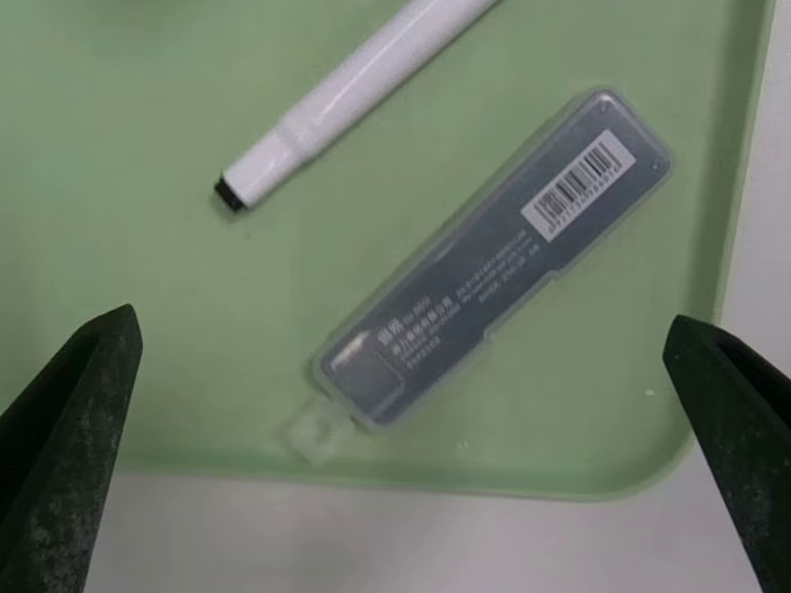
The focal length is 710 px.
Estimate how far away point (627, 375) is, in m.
0.239
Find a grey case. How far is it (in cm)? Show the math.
Position in the image: (492, 257)
Edges: (333, 399), (641, 118)
Apparent span = sqrt((641 - 333)^2 + (399 - 118)^2) = 417 px
True span ≈ 12.7 cm
Depth = focal length * true span / apparent span = 710 * 12.7 / 417 = 21.6 cm
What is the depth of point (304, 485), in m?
0.264
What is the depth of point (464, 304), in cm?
22.3
